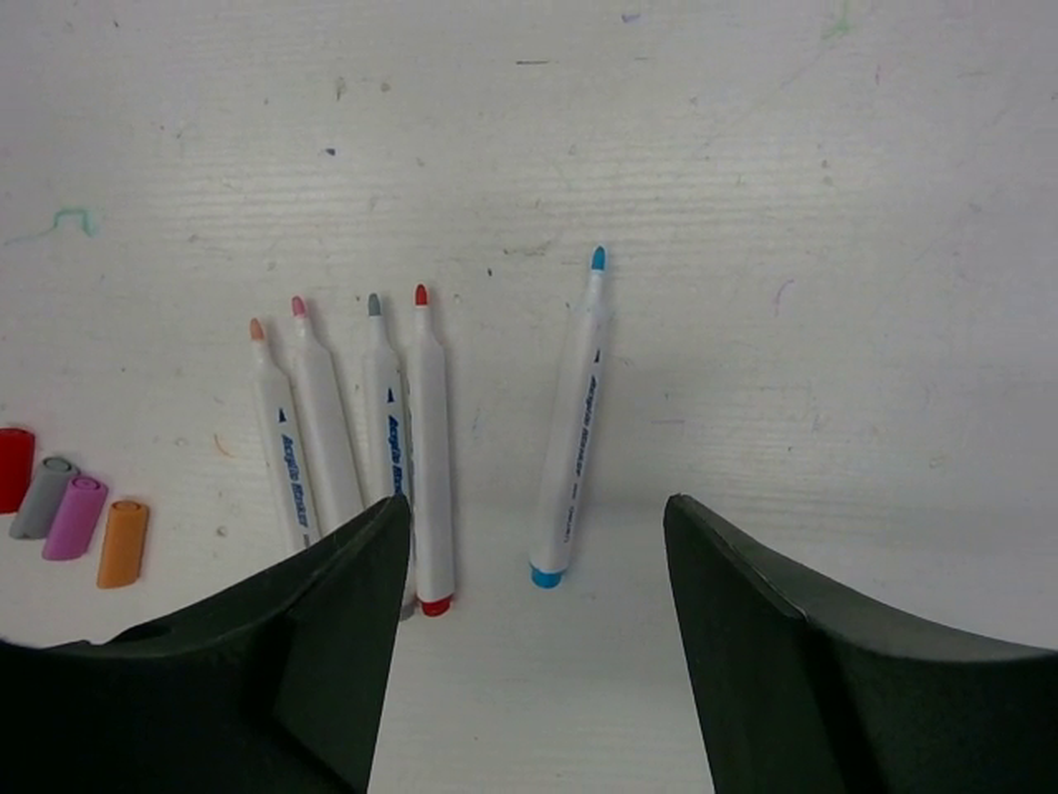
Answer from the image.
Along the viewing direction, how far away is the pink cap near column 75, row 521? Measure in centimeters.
Roughly 23 centimeters from the viewpoint.
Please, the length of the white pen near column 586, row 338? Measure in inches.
4 inches, roughly.
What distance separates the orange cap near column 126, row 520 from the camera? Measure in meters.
0.23 meters from the camera.
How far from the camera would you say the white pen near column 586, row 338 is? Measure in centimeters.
21 centimeters or so.
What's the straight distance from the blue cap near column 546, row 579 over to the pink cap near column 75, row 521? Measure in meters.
I get 0.17 meters.
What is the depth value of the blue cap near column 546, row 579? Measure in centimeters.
It's roughly 22 centimeters from the lens.
